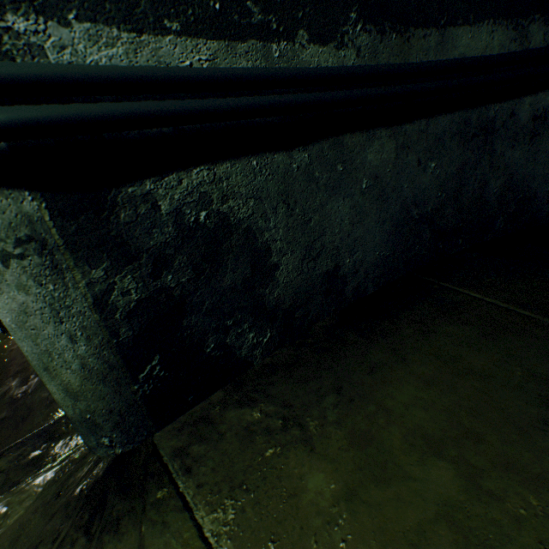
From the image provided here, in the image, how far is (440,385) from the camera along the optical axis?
1.01m

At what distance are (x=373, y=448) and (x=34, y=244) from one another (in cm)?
114

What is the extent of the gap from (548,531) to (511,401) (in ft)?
1.23

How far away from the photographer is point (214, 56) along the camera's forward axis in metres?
0.92

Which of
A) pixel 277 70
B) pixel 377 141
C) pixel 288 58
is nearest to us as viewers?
pixel 277 70

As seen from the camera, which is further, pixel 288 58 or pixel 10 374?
pixel 10 374

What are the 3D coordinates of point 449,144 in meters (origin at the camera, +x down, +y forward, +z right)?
(-0.81, 1.71, 1.08)

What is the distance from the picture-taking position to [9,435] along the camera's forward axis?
7.27 feet

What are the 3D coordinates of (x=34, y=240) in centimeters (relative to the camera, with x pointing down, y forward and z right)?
(-9, 73, -64)

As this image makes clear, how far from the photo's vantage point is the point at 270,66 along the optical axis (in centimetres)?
105

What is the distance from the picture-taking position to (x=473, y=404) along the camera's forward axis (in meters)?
0.92

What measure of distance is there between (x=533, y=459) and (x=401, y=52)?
5.70 feet

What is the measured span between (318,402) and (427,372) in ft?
1.46

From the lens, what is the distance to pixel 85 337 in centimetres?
85

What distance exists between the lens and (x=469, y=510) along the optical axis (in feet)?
2.20

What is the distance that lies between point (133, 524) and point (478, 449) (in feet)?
3.33

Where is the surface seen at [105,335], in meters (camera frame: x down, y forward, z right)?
(0.20, 0.88, -0.54)

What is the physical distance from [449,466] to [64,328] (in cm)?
117

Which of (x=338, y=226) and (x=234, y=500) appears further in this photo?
(x=338, y=226)

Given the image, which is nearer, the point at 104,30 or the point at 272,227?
the point at 104,30

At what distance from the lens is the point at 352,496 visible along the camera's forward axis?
746 millimetres

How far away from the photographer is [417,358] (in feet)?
3.78

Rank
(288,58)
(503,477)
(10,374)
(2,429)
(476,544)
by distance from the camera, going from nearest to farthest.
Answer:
(476,544), (503,477), (288,58), (2,429), (10,374)
